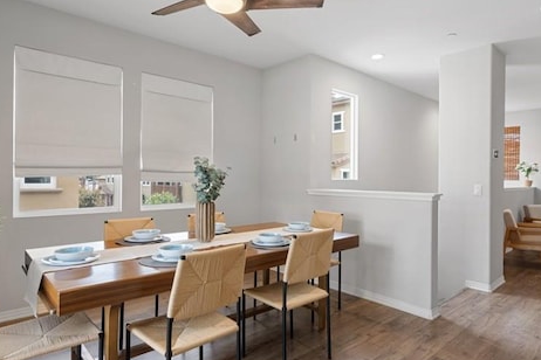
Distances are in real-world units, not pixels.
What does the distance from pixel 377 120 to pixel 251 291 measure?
402 centimetres

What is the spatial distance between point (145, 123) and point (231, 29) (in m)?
1.43

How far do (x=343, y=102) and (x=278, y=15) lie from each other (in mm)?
2395

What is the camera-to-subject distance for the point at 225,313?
11.1 ft

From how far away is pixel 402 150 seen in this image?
6127mm

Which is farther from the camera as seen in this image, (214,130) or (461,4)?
(214,130)

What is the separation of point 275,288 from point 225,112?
2.77 meters

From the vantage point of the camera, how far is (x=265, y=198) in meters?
4.99

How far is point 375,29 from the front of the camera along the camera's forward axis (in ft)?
11.7

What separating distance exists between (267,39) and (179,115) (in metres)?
1.40

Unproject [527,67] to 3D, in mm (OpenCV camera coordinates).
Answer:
(3622, -1593, 4593)

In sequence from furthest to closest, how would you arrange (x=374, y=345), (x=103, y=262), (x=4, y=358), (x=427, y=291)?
(x=427, y=291) > (x=374, y=345) > (x=103, y=262) > (x=4, y=358)

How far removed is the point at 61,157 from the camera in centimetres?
347

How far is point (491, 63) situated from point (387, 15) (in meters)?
1.55

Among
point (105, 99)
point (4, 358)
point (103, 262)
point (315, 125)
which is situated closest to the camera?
point (4, 358)

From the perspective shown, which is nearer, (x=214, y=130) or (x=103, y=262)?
(x=103, y=262)

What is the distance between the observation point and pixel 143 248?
8.03 feet

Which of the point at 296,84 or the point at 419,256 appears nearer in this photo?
the point at 419,256

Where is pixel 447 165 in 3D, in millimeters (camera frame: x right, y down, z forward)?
(2240, -187, 4196)

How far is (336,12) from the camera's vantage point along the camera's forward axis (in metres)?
3.20

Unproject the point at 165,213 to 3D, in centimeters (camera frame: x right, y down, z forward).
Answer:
(-124, 39, 420)

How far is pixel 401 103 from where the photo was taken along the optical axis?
6.08 metres

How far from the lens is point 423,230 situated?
125 inches
